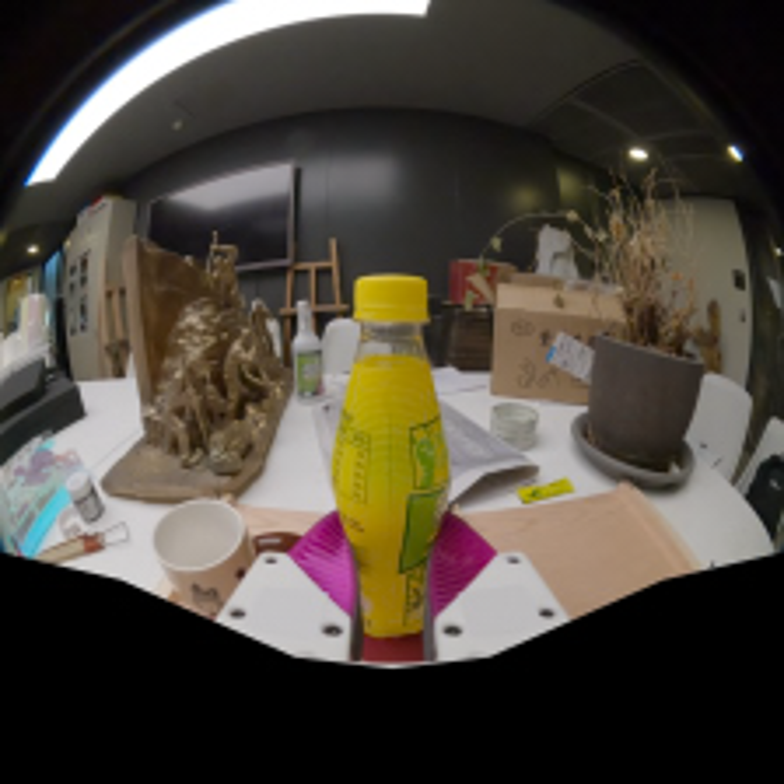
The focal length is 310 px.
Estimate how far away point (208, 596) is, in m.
0.147
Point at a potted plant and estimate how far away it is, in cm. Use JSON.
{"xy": [642, 393], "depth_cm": 31.9}
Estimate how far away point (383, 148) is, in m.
1.887
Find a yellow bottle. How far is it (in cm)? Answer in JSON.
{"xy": [390, 460], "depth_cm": 10.1}
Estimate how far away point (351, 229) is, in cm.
208.2
